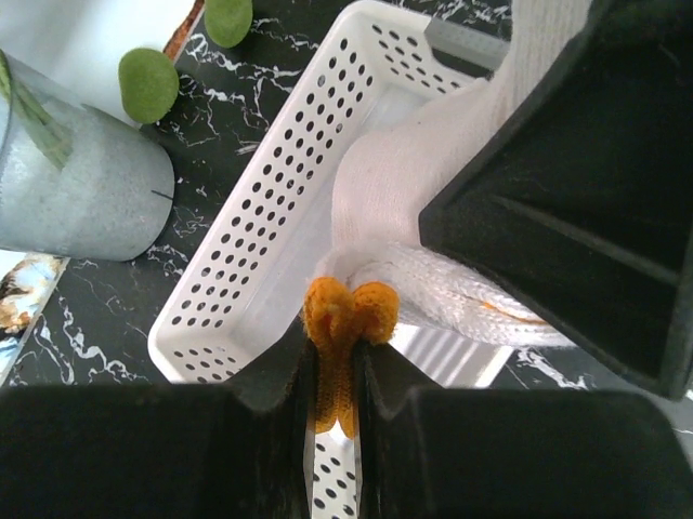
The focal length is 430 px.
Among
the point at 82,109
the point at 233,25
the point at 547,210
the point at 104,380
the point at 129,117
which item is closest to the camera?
the point at 547,210

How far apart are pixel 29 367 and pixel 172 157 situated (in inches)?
12.12

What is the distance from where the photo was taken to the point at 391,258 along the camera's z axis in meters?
0.126

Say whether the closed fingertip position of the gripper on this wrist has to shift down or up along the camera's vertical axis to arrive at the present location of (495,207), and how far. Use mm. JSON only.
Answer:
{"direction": "up", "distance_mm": 33}

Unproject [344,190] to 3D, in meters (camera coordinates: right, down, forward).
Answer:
(0.003, -0.032, 0.190)

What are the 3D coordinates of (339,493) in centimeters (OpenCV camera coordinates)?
(0.1, 15.4, 28.2)

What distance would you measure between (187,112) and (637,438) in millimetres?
490

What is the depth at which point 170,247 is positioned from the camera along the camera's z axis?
43.3 centimetres

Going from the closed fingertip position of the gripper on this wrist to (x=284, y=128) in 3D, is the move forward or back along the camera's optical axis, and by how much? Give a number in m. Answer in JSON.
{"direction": "forward", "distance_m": 0.148}

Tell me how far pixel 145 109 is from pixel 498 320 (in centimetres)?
45.4

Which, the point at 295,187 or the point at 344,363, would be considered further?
the point at 295,187

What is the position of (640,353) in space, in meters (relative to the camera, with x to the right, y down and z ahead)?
(0.056, 0.017, 0.078)

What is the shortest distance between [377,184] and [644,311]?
4.29 inches

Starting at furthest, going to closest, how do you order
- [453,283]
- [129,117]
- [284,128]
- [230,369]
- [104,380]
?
1. [129,117]
2. [104,380]
3. [230,369]
4. [284,128]
5. [453,283]

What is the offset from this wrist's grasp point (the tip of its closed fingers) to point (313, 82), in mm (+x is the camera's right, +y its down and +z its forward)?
(-17, -145, 147)

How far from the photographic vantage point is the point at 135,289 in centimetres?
44.5

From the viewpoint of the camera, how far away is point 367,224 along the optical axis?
0.577ft

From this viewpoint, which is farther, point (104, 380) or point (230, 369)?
point (104, 380)

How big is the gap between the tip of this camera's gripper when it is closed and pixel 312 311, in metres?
0.045

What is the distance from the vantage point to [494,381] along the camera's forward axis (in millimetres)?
290

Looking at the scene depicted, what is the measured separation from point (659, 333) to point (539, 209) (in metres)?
0.034

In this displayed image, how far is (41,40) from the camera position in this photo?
1.327 feet

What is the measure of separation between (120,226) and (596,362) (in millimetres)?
405

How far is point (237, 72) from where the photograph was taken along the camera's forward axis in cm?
43.0

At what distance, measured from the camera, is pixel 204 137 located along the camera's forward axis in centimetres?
43.7

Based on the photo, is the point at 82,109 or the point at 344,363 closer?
the point at 344,363

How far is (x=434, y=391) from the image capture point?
0.116 ft
